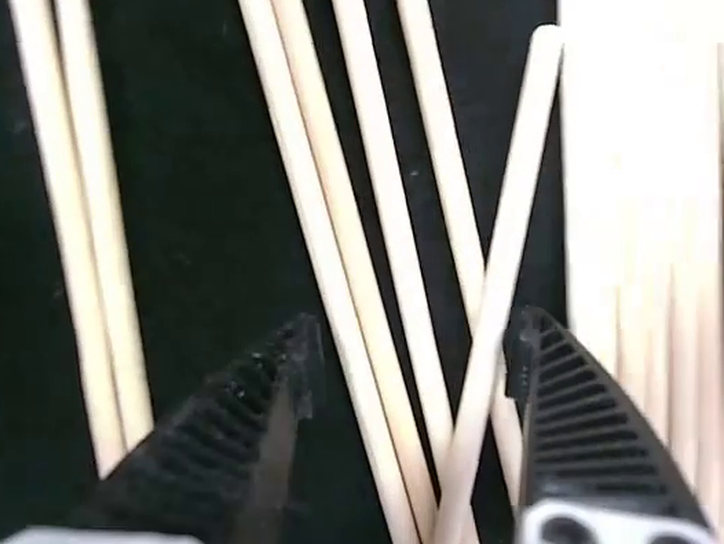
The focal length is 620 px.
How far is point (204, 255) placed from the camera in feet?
0.422

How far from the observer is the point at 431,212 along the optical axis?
0.423 feet

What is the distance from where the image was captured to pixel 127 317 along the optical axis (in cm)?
12.9

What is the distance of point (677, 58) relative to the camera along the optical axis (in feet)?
0.405

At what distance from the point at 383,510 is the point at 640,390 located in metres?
0.063

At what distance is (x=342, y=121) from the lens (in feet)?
0.413

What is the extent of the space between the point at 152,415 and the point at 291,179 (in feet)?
0.190

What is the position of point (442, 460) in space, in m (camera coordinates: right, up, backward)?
(0.018, -0.042, -0.137)

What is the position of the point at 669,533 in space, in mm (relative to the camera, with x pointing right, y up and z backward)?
(37, -32, -75)

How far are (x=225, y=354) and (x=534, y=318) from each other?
6.5 cm

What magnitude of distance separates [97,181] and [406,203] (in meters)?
0.061

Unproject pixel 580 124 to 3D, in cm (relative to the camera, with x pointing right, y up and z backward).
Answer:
(4.5, 3.0, -12.5)

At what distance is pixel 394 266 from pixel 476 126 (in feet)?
0.110

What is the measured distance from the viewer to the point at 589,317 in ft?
0.429

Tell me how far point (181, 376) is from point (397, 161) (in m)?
0.064

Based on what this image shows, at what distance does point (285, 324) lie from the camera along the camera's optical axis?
5.13 inches

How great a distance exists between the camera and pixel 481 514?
5.57 inches

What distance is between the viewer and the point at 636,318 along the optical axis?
131mm
